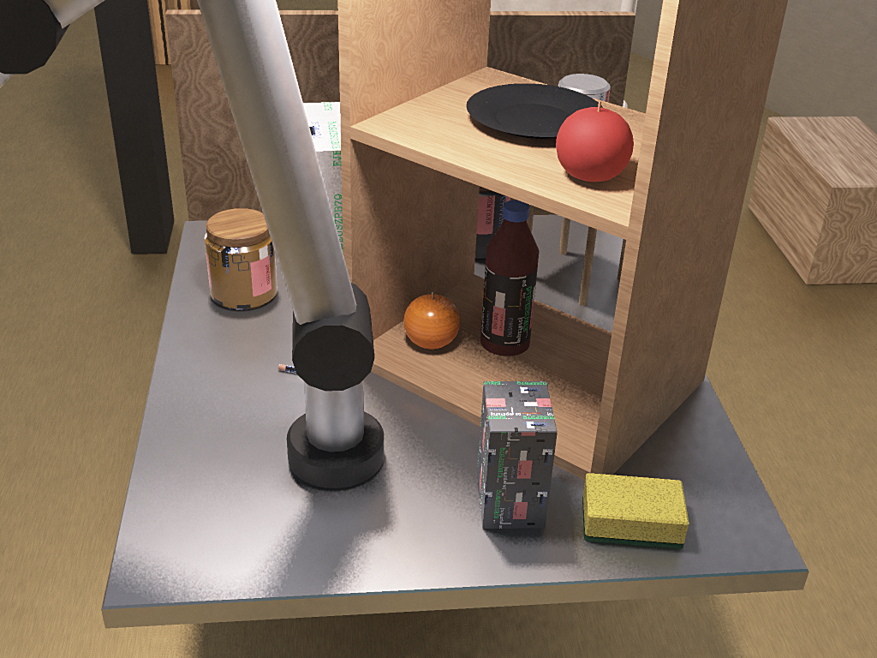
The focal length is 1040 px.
(1) Quick check: how far is the spot at (561,389) from the bottle at (510,284)?
Solution: Around 14 cm.
(2) Depth of the box at (516,454) from the viewer?
Solution: Depth: 99 cm.
(3) Work out how far the box at (516,454) is from the spot at (420,224).
Solution: 39 cm or so.
(4) camera to the plate at (527,108) distance pls
Solution: It's roughly 115 cm from the lens.
(5) the depth at the jar at (240,259)?
Solution: 131 cm.
(6) When you look at this photo, can you tell me which of the two, the spot at (336,415) or the bottle at (510,284), is positioned farther away from the camera that took it?
Solution: The more distant is the bottle at (510,284).
(7) distance from camera to the spot at (561,389)?
Solution: Its depth is about 122 cm.
(8) Let me know whether the spot at (745,373) is farther from the camera than 300 cm. Yes or no?
Solution: No
